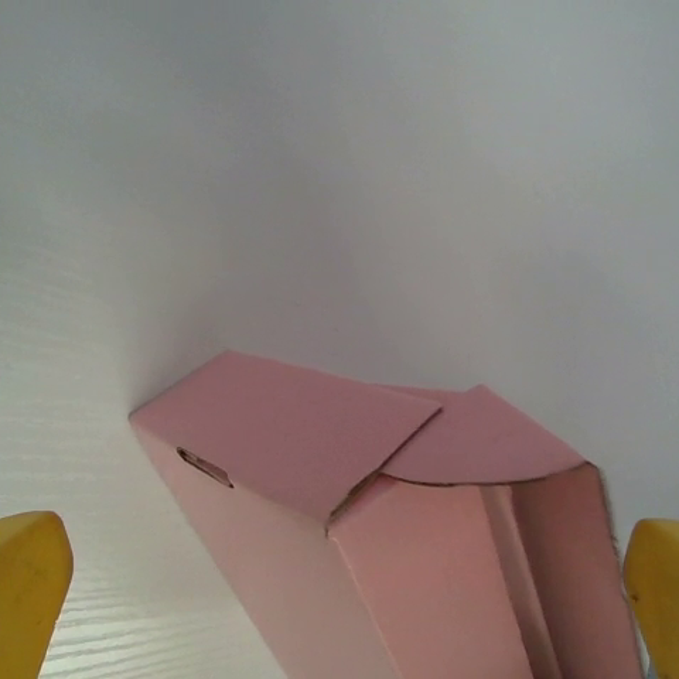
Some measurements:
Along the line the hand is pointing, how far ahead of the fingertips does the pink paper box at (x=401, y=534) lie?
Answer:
The pink paper box at (x=401, y=534) is 1.3 centimetres ahead.
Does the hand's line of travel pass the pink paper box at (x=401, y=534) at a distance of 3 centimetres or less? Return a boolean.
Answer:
True
